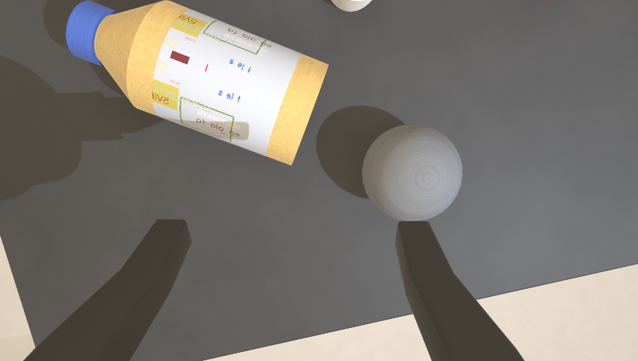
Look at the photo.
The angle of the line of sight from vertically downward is 7°.
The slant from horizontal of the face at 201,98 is 26°.
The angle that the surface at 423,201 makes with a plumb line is 65°.
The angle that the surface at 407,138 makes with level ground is 50°.
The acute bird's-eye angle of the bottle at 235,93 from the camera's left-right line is 21°.
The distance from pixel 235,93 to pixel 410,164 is 9.4 centimetres.
